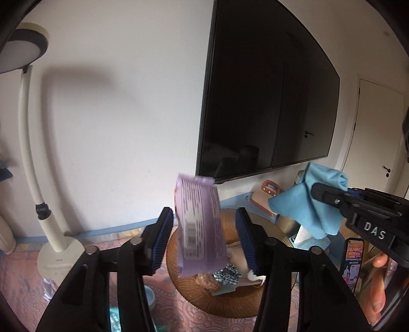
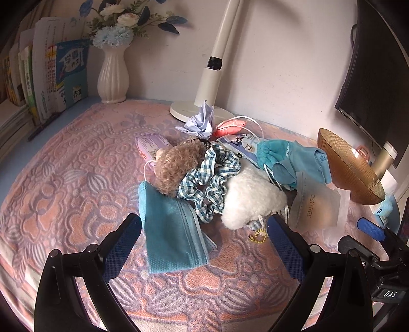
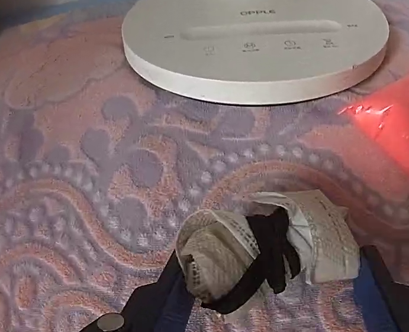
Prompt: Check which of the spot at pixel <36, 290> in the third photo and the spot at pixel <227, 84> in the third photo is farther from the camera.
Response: spot at pixel <227, 84> in the third photo

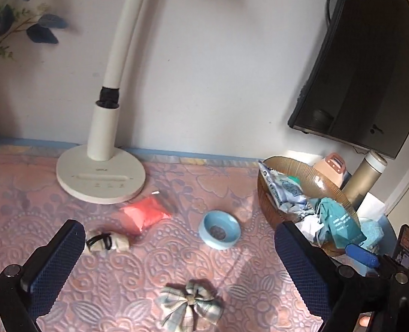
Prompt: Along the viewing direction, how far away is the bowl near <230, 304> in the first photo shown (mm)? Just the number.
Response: 205

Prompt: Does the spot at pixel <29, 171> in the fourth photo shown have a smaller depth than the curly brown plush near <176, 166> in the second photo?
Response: No

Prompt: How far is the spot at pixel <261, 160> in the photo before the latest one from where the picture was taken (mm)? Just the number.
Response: 146

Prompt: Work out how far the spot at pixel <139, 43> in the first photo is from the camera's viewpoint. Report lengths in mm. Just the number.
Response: 221

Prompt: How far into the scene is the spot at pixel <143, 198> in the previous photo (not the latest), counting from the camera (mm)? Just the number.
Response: 141

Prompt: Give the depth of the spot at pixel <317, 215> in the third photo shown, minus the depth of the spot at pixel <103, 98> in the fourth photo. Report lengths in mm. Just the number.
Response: -221

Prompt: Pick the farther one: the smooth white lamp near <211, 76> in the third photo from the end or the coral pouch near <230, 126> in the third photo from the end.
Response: smooth white lamp

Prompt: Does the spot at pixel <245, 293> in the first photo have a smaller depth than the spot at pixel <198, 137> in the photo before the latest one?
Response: No

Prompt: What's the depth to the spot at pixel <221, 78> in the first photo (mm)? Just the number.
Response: 244

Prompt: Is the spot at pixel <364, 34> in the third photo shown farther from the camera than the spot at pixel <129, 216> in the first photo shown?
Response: No

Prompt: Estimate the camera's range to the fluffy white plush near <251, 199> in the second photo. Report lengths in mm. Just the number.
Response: 142

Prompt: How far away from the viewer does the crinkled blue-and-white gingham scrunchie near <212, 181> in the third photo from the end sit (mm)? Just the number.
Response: 153

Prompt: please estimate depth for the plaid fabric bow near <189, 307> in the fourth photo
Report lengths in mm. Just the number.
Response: 235

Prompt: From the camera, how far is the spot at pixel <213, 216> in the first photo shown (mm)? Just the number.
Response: 108

